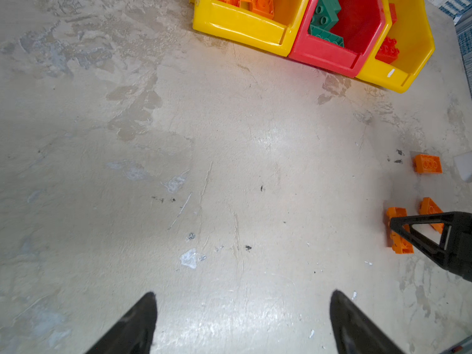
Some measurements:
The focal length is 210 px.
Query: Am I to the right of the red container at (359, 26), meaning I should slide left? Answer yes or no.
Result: no
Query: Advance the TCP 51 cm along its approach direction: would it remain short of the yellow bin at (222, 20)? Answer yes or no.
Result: no
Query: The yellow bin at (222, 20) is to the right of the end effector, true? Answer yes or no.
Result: no
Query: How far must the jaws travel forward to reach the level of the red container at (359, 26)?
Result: About 29 cm along the axis.
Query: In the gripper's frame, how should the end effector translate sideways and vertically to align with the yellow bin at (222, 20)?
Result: Shift 2 cm left and 13 cm up.
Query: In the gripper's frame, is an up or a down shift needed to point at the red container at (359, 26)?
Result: The gripper should go up.
